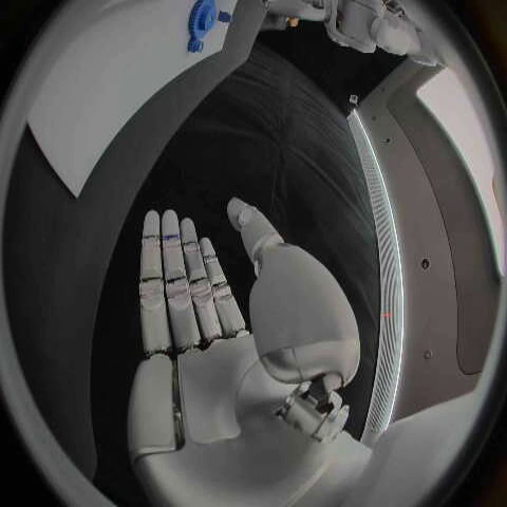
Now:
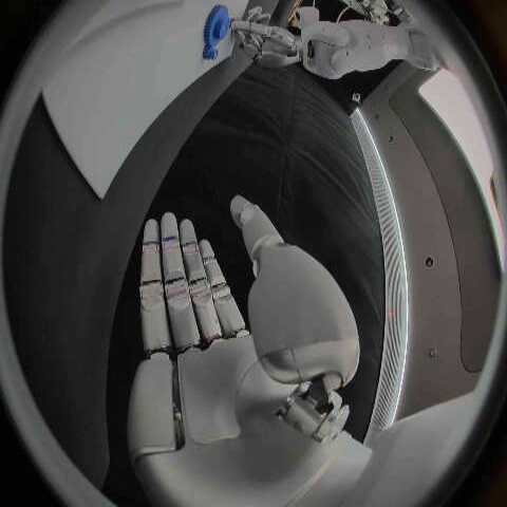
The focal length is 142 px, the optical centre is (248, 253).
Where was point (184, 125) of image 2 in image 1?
[170, 120]
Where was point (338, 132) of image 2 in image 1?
[334, 133]
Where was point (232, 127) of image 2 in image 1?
[226, 125]
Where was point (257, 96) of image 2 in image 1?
[252, 95]
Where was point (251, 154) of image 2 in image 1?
[245, 153]
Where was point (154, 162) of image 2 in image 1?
[136, 158]
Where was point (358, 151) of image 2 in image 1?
[354, 152]
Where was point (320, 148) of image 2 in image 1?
[316, 148]
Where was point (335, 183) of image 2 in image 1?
[330, 183]
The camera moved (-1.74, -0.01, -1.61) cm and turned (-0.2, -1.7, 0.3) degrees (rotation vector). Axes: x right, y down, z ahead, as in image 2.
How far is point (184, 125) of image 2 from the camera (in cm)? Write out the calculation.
In image 1: (170, 120)
Lens distortion: too large to triangulate
Depth ≈ 21.9 cm
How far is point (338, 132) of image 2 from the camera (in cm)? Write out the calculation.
In image 1: (334, 133)
Lens distortion: too large to triangulate
Depth ≈ 141.1 cm
